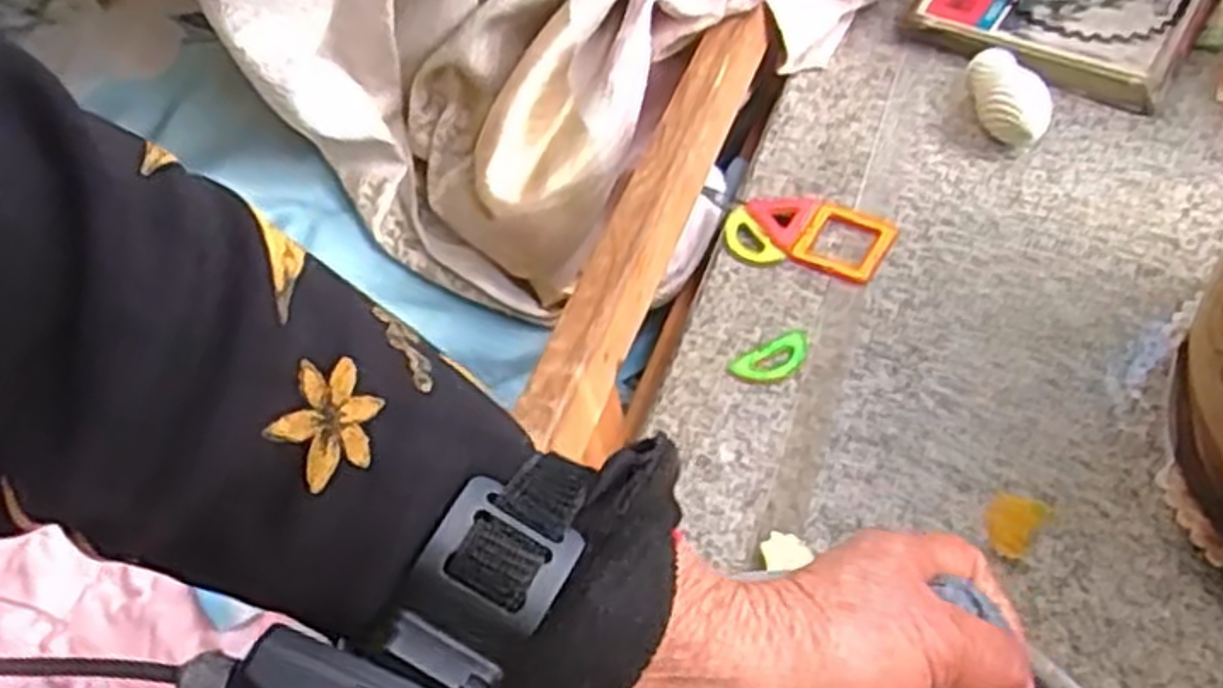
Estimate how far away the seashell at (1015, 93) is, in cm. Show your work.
Edges: (1008, 50), (1008, 149)
Real size ~ 7.0 cm
Size in pixels = 149 - 50 = 99 px
Focal length ~ 1060 px
Distance from the camera = focal length * real size / size in pixels = 1060 * 7.0 / 99 = 74.9 cm
